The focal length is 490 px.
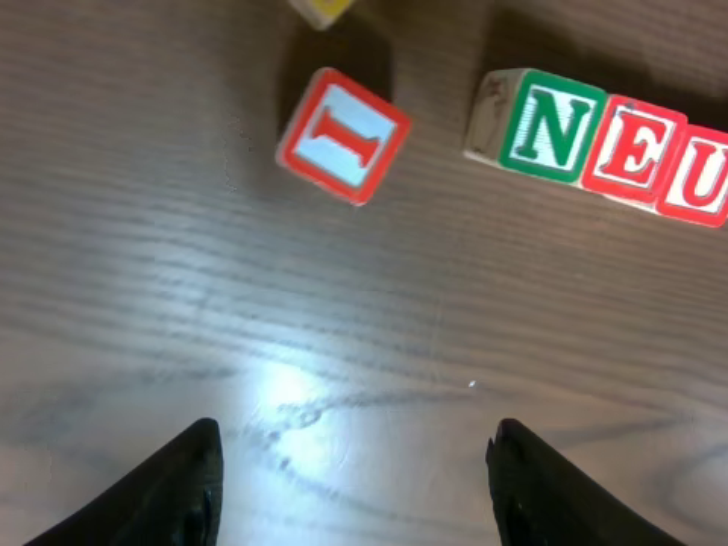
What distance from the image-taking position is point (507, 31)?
0.558 feet

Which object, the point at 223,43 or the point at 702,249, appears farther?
the point at 702,249

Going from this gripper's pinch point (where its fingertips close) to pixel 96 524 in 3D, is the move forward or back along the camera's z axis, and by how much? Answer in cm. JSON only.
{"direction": "back", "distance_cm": 3.8}

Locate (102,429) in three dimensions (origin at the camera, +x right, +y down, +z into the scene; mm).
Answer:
(-106, 64, 196)

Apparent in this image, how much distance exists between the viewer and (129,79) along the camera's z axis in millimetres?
156

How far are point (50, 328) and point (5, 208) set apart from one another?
0.046 metres

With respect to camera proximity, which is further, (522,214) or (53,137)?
(522,214)

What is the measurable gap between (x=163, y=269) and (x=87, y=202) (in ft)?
0.110

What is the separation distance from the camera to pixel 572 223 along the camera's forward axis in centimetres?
20.0

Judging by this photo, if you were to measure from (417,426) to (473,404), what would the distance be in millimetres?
27

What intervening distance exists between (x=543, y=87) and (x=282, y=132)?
8.5cm

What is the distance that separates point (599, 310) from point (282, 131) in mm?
154

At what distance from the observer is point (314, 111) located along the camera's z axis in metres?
0.140

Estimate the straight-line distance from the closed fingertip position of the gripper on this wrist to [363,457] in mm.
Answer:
137

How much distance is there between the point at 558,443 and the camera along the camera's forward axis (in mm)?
239

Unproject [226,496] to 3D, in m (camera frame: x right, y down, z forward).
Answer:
(-0.061, 0.100, 0.218)

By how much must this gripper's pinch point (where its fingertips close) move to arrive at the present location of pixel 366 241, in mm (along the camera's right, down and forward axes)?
(4, -46, 93)

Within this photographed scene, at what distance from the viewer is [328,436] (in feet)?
0.707

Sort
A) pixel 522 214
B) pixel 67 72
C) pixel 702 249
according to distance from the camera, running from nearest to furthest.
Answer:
pixel 67 72, pixel 522 214, pixel 702 249

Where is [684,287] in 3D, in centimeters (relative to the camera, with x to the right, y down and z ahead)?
(14.2, 0.6, 22.0)

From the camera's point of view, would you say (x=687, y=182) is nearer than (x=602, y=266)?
Yes

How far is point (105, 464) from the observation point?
0.664ft

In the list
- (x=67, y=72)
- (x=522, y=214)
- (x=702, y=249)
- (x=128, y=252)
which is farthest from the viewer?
(x=702, y=249)

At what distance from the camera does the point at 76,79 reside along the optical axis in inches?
6.03

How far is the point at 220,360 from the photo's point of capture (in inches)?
7.66

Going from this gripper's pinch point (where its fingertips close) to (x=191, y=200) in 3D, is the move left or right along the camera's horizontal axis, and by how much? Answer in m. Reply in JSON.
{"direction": "left", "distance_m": 0.057}

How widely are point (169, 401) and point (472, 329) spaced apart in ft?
0.421
